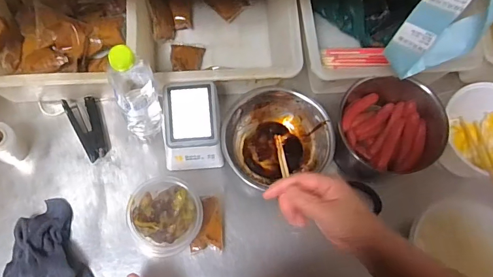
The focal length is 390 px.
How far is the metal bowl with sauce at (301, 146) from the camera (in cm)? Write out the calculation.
Endpoints: (221, 139), (335, 139)
Actual span ~ 19.7 cm
Apparent span = 335 - 221 = 114 px
Distance from the camera = focal length * actual span / apparent span = 390 * 19.7 / 114 = 67.4 cm
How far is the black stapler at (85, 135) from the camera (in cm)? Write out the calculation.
Endpoints: (63, 99), (95, 162)
Actual span ~ 12.4 cm
Apparent span = sqrt((95 - 63)**2 + (162 - 99)**2) = 71 px
Distance from the camera = focal length * actual span / apparent span = 390 * 12.4 / 71 = 68.1 cm
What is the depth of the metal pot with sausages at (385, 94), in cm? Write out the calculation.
Endpoints: (336, 128), (448, 128)
Actual span ~ 19.2 cm
Apparent span = 448 - 336 = 112 px
Distance from the camera = focal length * actual span / apparent span = 390 * 19.2 / 112 = 66.9 cm
